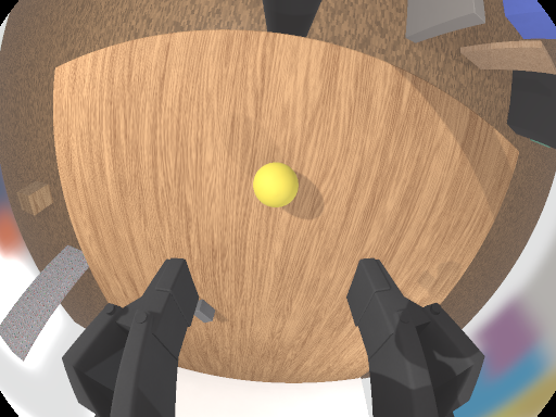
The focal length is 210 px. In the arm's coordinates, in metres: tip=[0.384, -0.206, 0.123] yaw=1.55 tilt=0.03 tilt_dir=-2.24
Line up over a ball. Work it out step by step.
Ball: at (275, 185)
Spot straight below the gripper: (276, 172)
Gap right in the image ~ -0.002 m
Gap up in the image ~ -0.012 m
Image right, in the arm's axes = (cos(yaw), sin(yaw)) = (cos(1.55), sin(1.55)) = (0.021, 1.000)
Image up, in the arm's axes = (-sin(yaw), cos(yaw)) = (-1.000, 0.021)
Move = gap right * image right + gap up * image up = -0.002 * (0.021, 1.000) + (-0.012) * (-1.000, 0.021) = (0.012, -0.002) m
Goal = tip + move = (0.384, -0.206) + (0.012, -0.002) = (0.396, -0.208) m
Distance to move = sqrt(0.012**2 + (-0.002)**2) = 0.012 m
Lined up before the move (within 0.02 m)? 0.012 < 0.02, so yes
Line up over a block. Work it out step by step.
Block: at (204, 312)
Spot straight below the gripper: (276, 172)
Gap right in the image ~ -0.152 m
Gap up in the image ~ -0.309 m
Image right, in the arm's axes = (cos(yaw), sin(yaw)) = (cos(1.55), sin(1.55)) = (0.021, 1.000)
Image up, in the arm's axes = (-sin(yaw), cos(yaw)) = (-1.000, 0.021)
Move = gap right * image right + gap up * image up = -0.152 * (0.021, 1.000) + (-0.309) * (-1.000, 0.021) = (0.306, -0.158) m
Goal = tip + move = (0.384, -0.206) + (0.306, -0.158) = (0.690, -0.364) m
Distance to move = sqrt(0.306**2 + (-0.158)**2) = 0.344 m
Lined up before the move (within 0.02 m)? 0.344 >= 0.02, so no
